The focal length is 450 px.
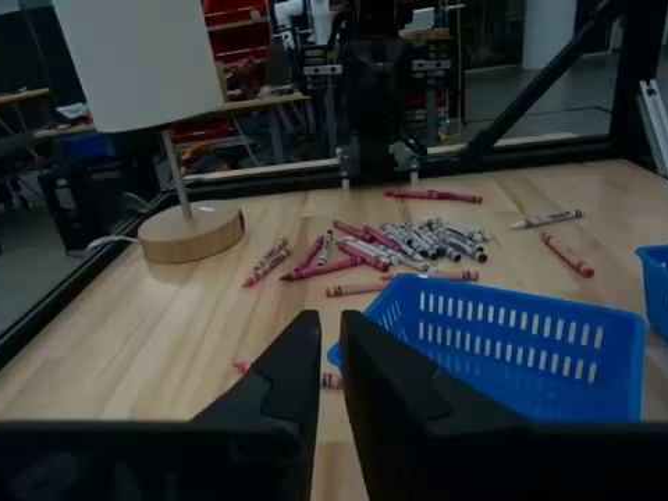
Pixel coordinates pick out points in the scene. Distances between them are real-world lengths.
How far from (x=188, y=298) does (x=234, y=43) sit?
380.9cm

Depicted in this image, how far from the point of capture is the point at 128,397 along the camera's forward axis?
338 millimetres

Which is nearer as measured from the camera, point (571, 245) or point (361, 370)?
point (361, 370)

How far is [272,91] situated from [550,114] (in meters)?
2.269

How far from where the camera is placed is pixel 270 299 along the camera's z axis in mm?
449

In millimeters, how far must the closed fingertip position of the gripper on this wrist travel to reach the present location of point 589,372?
255

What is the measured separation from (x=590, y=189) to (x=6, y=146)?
3.860m

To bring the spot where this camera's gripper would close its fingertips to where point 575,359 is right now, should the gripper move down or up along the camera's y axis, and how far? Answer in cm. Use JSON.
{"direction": "down", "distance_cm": 5.0}

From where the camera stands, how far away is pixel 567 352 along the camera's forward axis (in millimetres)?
299

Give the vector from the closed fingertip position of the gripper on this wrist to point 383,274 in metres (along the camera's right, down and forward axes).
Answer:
(0.049, 0.005, 0.360)

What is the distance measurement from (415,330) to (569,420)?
114 millimetres

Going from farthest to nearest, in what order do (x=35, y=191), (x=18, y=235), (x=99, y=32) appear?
(x=35, y=191)
(x=18, y=235)
(x=99, y=32)

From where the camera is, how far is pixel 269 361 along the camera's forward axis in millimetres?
76

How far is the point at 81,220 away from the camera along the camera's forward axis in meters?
2.780

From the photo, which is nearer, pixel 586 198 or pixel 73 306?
pixel 73 306

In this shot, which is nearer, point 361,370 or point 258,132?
point 361,370

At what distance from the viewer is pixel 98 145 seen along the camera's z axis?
9.588 ft

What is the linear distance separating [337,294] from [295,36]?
2.490 meters

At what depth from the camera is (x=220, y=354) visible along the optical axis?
0.376 m

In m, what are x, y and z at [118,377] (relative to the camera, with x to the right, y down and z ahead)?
(-0.180, 0.106, 0.361)

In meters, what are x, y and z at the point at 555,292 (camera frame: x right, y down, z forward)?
(0.192, 0.037, 0.408)

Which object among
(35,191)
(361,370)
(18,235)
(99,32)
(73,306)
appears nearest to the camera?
(361,370)

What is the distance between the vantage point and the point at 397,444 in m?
0.070

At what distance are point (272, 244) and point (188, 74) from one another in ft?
0.724

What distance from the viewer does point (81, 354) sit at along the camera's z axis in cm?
39.7

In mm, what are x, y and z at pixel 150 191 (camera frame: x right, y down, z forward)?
(-1229, -397, 2931)

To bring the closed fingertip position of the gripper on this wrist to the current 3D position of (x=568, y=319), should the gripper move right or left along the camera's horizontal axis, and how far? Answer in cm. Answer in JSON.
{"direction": "right", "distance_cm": 14.5}
